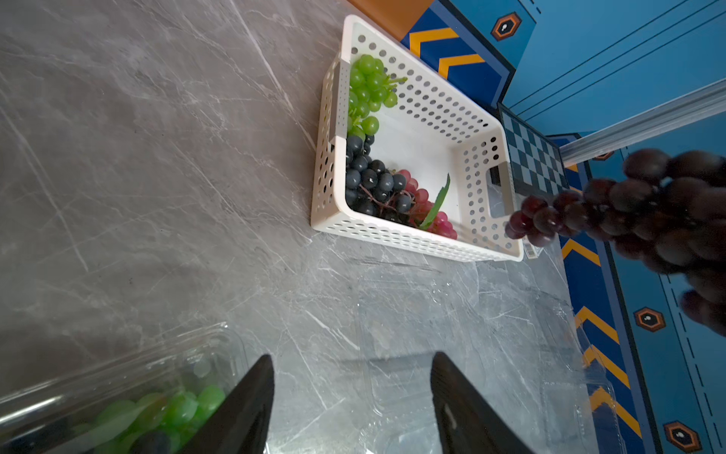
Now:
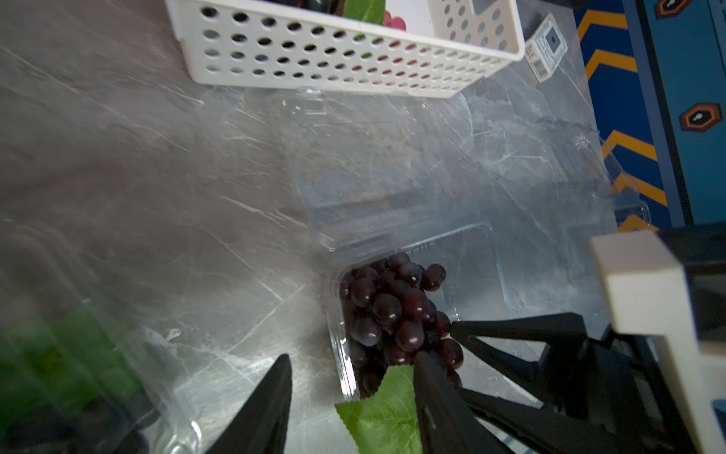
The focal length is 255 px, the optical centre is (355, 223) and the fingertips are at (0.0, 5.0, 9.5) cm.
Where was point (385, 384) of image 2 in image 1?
out of view
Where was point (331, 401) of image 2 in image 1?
out of view
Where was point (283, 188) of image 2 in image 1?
[345, 312]
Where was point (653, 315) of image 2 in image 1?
out of view
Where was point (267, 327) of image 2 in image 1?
[311, 431]
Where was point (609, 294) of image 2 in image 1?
out of view
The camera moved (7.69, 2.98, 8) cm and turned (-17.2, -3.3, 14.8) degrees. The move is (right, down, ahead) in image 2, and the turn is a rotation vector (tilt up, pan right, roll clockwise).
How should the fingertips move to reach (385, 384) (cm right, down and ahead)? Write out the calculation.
In image 1: out of view, so can't triangulate
Depth by eye ~ 15.9 cm
Right of the camera ~ 1.9 cm
Down from the camera ~ 9.5 cm
Offset = (right, down, depth) - fingertips = (1.9, 9.5, 15.9) - (0.0, 5.0, 9.5) = (1.9, 4.5, 6.4) cm
Between the fingers? no
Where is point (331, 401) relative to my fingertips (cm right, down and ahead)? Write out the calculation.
In image 1: out of view, so can't triangulate
Depth by eye ~ 20.5 cm
Right of the camera ~ -1.9 cm
Down from the camera ~ 13.5 cm
Offset = (right, down, depth) - fingertips = (-1.9, 13.5, 20.5) - (0.0, 5.0, 9.5) = (-1.9, 8.5, 11.0) cm
Between the fingers? no
